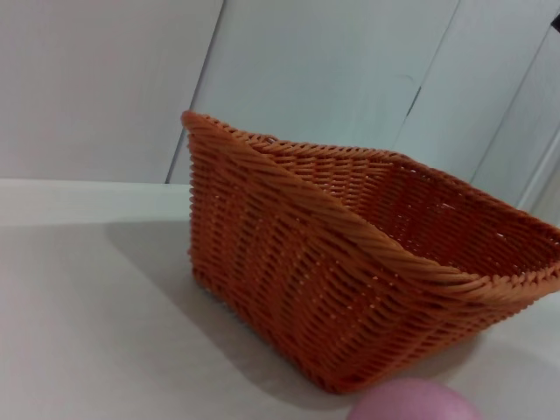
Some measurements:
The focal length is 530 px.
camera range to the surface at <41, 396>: 9.7 inches
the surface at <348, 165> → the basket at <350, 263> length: 9.1 inches
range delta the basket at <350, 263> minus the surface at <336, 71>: -13.3 inches
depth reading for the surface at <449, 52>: 29.7 inches
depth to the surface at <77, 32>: 15.4 inches
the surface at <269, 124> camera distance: 23.5 inches
